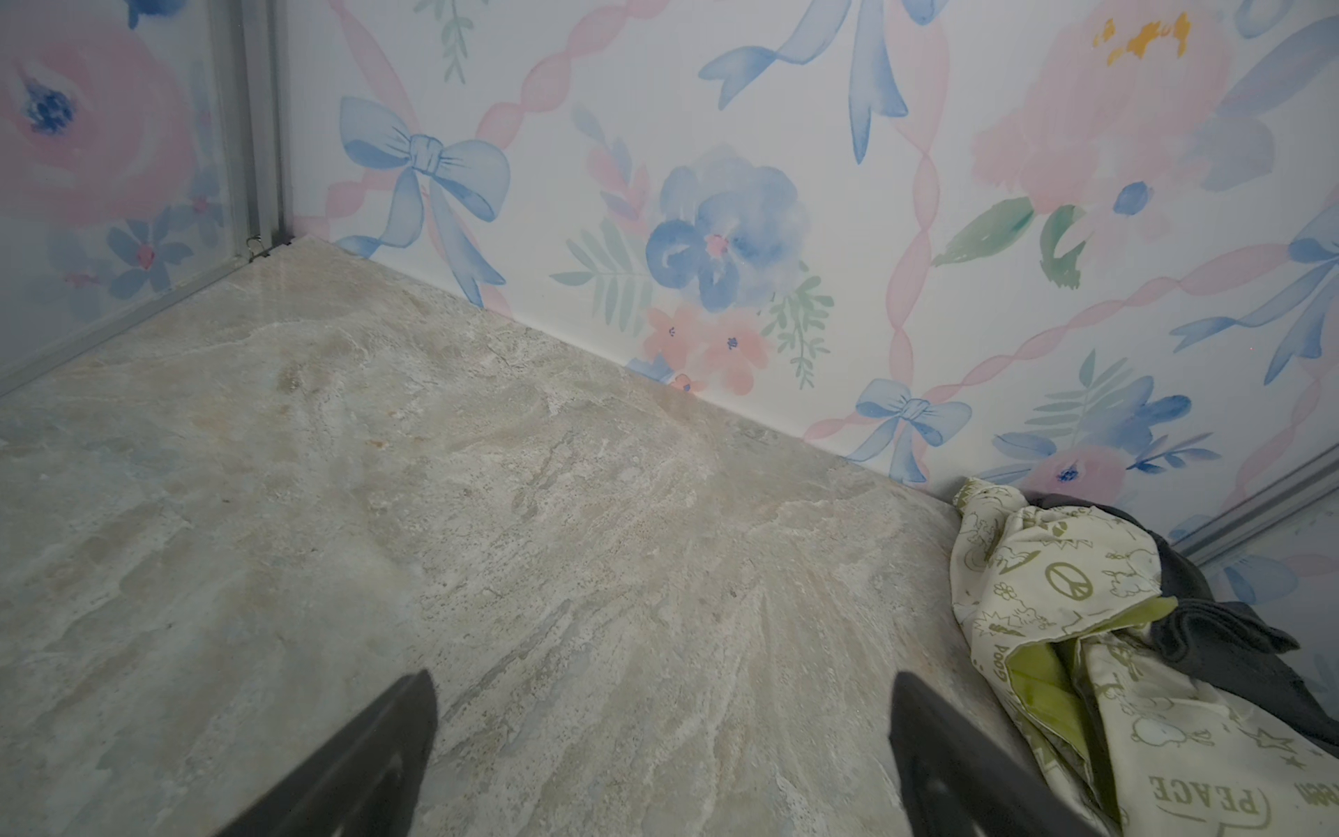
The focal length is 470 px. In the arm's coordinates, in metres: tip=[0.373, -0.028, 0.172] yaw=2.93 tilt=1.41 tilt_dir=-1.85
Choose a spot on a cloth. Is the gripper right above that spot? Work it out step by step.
Cloth: at (1155, 751)
Where the gripper would land: below the picture
Gap right in the picture ≈ 0.376 m
Gap up in the picture ≈ 0.073 m
Picture right, in the arm's axes = (cos(yaw), sin(yaw)) = (cos(2.93), sin(2.93)) = (-0.978, 0.210)
Picture up, in the arm's axes = (-sin(yaw), cos(yaw)) = (-0.210, -0.978)
Move = gap right · picture right + gap up · picture up = 0.376 · (-0.978, 0.210) + 0.073 · (-0.210, -0.978) = (-0.383, 0.008) m
Goal = tip + move = (0.373, -0.028) + (-0.383, 0.008) = (-0.010, -0.020) m
Distance to move = √((-0.383)² + 0.008²) = 0.383 m
Lined up (within 0.02 m)? 0.383 ≥ 0.02, so no
